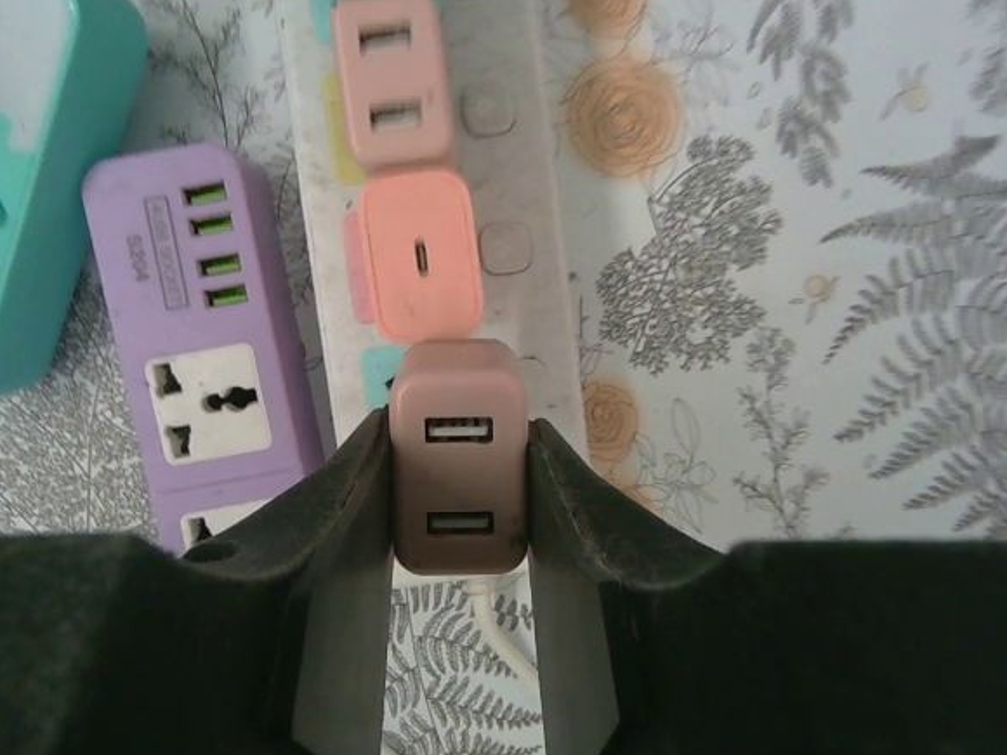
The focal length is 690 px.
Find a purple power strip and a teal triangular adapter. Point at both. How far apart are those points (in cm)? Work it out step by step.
Purple power strip: pixel (200, 328), depth ~ 20.8 cm
Teal triangular adapter: pixel (0, 172), depth ~ 19.1 cm
Difference across the image ~ 6.7 cm
Depth difference = 20.8 - 19.1 = 1.7 cm
Straight-line distance = sqrt(difference across the image**2 + depth difference**2) = sqrt(6.7**2 + 1.7**2) = 6.9 cm
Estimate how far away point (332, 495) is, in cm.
9.6
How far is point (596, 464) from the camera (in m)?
0.246
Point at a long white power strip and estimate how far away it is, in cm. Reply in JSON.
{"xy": [521, 157], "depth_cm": 20.9}
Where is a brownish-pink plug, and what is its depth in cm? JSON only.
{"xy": [460, 476], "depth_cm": 12.9}
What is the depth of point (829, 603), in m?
0.033
